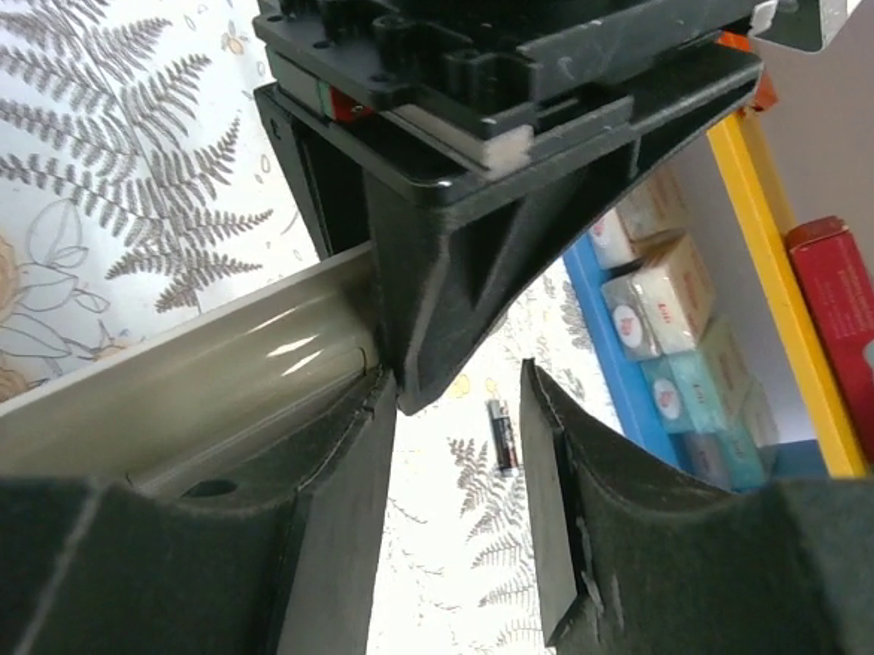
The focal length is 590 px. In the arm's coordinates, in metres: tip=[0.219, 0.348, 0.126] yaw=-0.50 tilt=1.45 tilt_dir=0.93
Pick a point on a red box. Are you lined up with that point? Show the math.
Red box: at (861, 342)
Spot straight below the gripper: (444, 383)
Error right in the image ≈ 0.378 m
Error up in the image ≈ 0.128 m
Image right, in the arm's axes = (cos(yaw), sin(yaw)) = (cos(-0.50), sin(-0.50)) = (0.878, -0.479)
Image up, in the arm's axes = (-sin(yaw), cos(yaw)) = (0.479, 0.878)
Move = error right × image right + error up × image up = 0.378 × (0.878, -0.479) + 0.128 × (0.479, 0.878) = (0.393, -0.069) m
New position = tip + move = (0.219, 0.348) + (0.393, -0.069) = (0.612, 0.279) m
Length of the move = √(0.393² + (-0.069)²) = 0.399 m
Lined up (within 0.02 m)? 0.399 ≥ 0.02, so no
